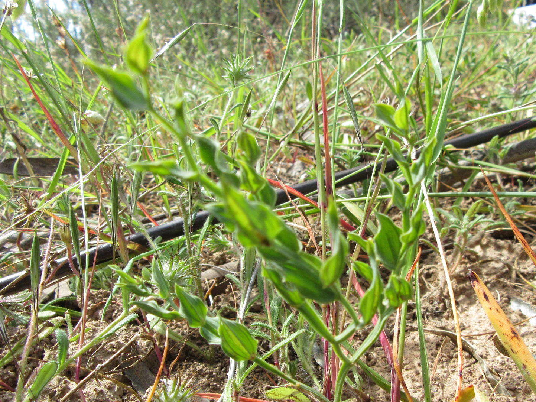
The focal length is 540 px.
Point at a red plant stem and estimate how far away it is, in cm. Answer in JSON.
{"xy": [389, 360], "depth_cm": 14.8}
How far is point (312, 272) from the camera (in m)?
0.093
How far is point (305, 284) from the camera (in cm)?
9.3
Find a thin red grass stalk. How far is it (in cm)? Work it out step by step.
Position in the image: (326, 137)
Edges: (320, 62), (327, 199)
Size in the image = √((327 - 320)² + (199 - 62)²) = 137 px
Physical size ≈ 3.9 cm
Depth = focal length · physical size / size in the image = 540 · 3.9 / 137 = 15.4 cm
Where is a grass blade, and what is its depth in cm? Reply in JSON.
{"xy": [522, 359], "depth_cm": 14.5}
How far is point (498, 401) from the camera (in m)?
0.157
